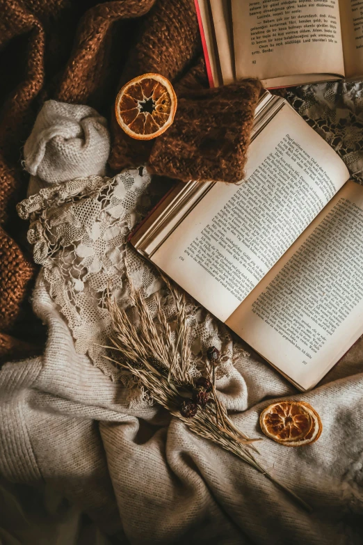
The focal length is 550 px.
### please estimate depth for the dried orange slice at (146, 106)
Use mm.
482 millimetres

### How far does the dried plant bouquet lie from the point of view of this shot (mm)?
492 millimetres

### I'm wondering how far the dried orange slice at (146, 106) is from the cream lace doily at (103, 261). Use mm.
143 millimetres

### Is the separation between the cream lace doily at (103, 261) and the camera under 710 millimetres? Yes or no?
Yes

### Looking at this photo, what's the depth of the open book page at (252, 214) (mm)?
512 millimetres

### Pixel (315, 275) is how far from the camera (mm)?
518 millimetres

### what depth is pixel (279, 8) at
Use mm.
500 millimetres

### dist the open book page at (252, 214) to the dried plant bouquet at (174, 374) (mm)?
163 millimetres

